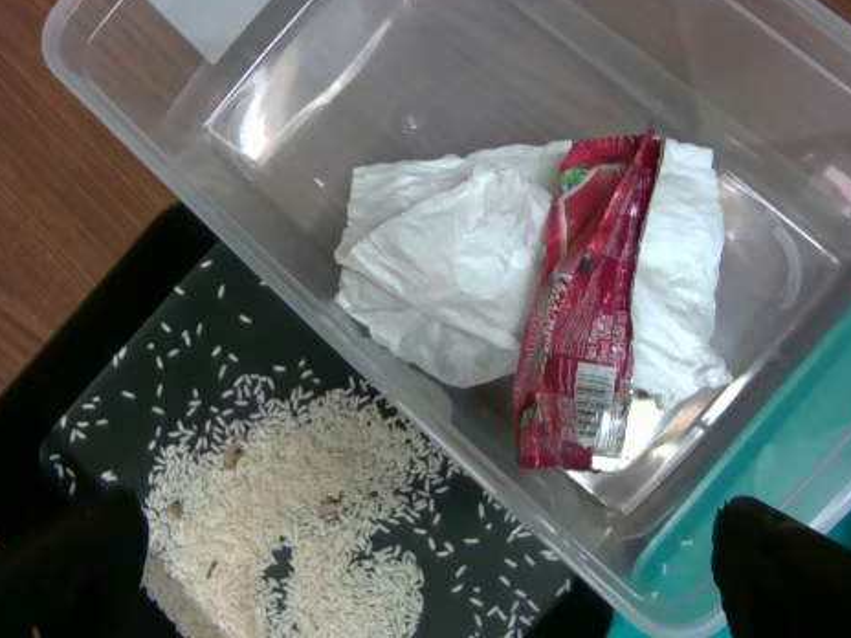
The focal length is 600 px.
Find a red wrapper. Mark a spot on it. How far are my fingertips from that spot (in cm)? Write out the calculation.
Where the fingertips would meet: pixel (426, 520), depth ≈ 9.5 cm
Red wrapper: pixel (571, 387), depth ≈ 23.9 cm
Forward = object depth − fingertip depth = 23.9 − 9.5 = 14.4 cm
Right of the fingertips ≈ 5.7 cm
Down from the fingertips ≈ -0.2 cm
Total distance = √(forward² + right² + down²) = √(14.4² + 5.7² + (-0.2)²) = 15.5 cm
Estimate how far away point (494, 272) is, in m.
0.240
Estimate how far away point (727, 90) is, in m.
0.254
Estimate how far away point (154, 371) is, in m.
0.312
